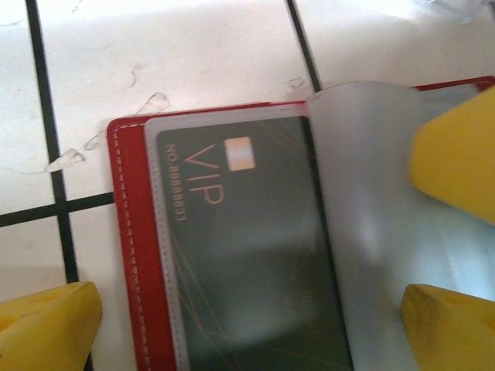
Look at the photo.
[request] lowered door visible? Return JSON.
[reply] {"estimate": false}
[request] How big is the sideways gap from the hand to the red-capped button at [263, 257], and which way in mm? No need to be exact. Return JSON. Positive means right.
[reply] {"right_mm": null}
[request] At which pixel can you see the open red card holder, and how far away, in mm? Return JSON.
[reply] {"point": [124, 247], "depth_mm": 94}
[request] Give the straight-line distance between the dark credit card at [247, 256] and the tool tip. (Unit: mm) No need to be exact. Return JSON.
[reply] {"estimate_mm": 13}
